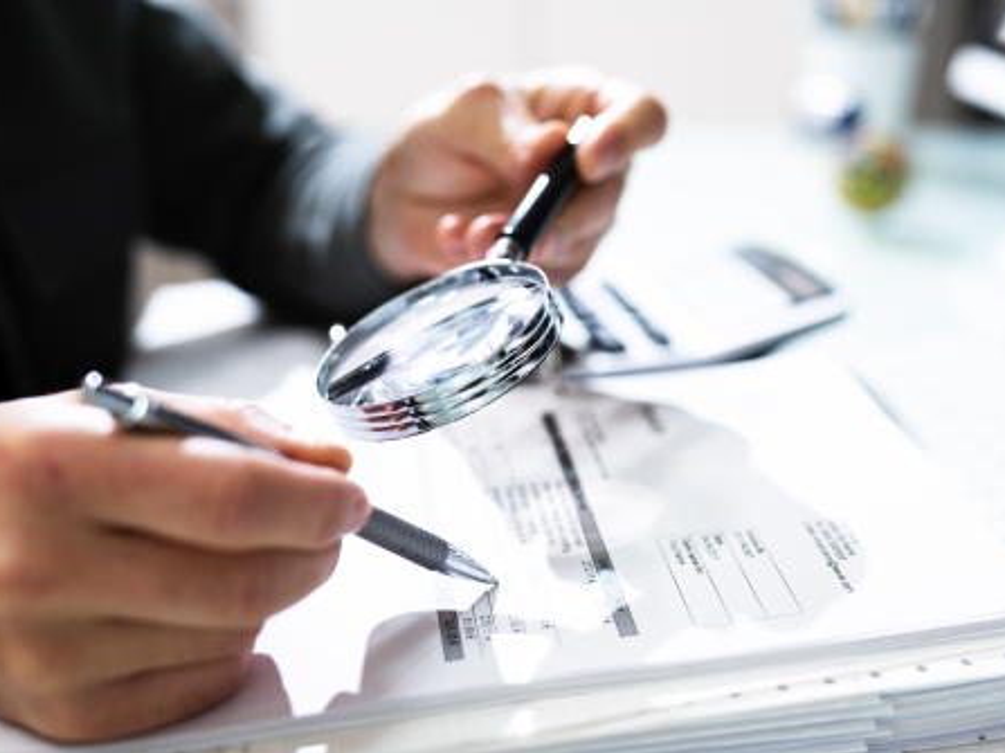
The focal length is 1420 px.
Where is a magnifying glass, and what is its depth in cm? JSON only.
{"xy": [455, 331], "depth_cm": 54.5}
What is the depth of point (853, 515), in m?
0.510
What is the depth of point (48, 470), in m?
0.411
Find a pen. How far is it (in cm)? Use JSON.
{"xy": [374, 529], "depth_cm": 44.7}
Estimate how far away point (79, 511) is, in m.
0.413
